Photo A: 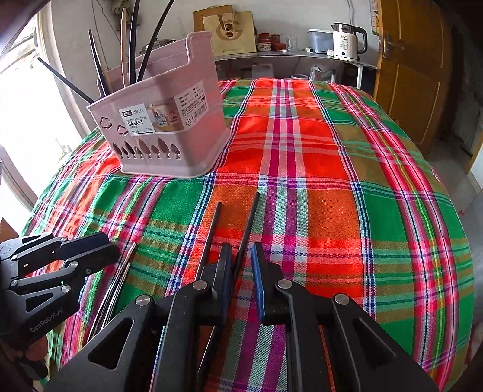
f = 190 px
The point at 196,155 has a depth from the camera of 6.9 inches.
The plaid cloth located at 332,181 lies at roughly 6.0 inches from the camera.
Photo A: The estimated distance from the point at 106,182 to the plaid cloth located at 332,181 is 10.7 inches.
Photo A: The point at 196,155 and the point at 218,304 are 5.6 inches apart.
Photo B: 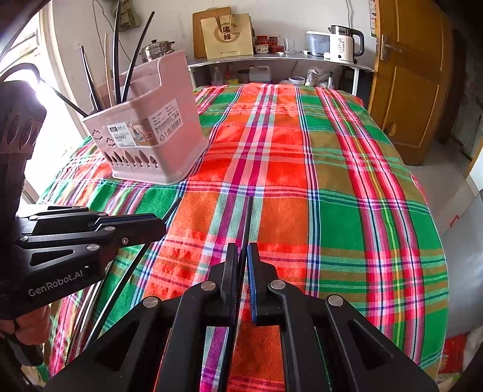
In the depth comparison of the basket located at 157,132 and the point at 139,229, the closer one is the point at 139,229.
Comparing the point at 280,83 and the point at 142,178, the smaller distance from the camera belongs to the point at 142,178.
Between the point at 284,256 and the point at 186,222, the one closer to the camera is the point at 284,256.
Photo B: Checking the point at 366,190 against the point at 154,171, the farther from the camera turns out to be the point at 154,171.
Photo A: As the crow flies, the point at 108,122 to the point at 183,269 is 7.0 inches.
